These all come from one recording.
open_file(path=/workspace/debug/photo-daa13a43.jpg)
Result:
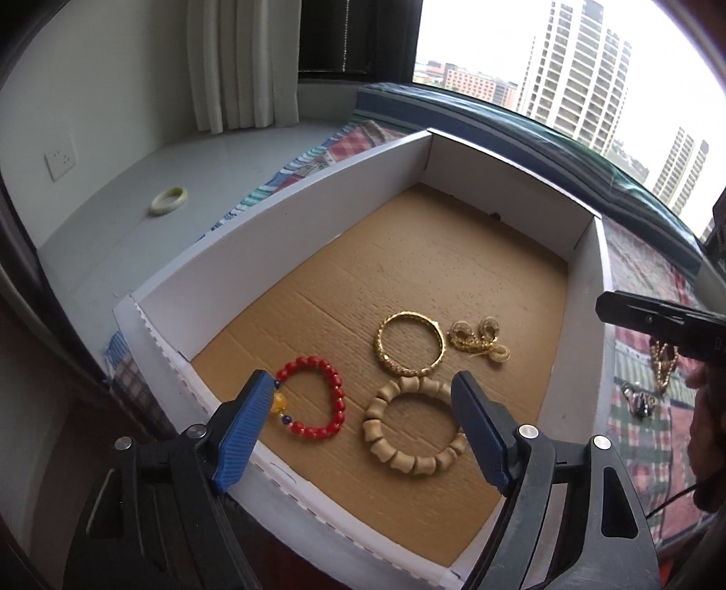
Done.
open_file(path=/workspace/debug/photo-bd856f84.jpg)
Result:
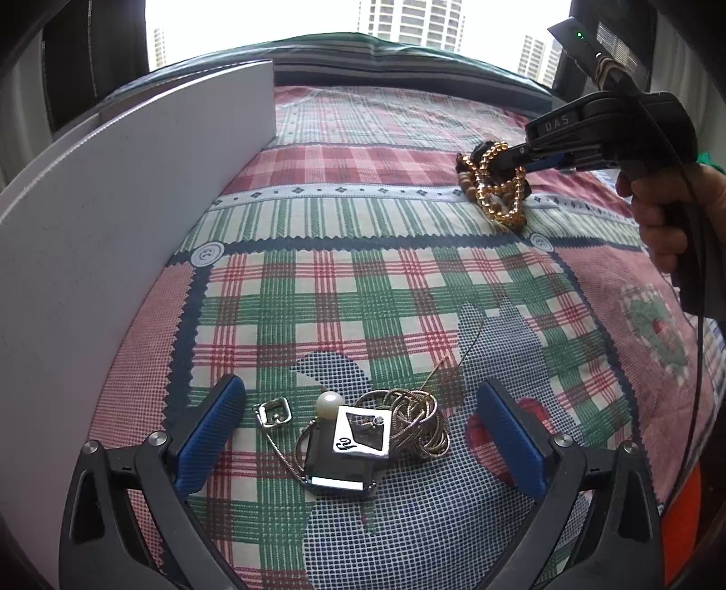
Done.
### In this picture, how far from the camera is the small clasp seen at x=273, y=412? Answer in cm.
10.2

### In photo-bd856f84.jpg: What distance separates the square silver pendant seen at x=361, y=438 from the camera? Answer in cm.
8.9

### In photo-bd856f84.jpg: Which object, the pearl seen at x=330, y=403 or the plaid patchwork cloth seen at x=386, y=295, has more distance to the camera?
plaid patchwork cloth

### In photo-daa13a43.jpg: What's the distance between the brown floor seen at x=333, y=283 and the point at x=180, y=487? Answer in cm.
25.1

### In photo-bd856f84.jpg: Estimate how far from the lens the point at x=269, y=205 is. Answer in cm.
18.5

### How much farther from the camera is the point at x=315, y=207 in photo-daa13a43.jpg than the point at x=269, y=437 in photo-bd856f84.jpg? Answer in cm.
17.3

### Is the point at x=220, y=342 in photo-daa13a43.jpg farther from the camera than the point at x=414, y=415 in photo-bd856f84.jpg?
yes

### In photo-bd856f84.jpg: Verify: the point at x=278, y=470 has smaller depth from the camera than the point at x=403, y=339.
yes

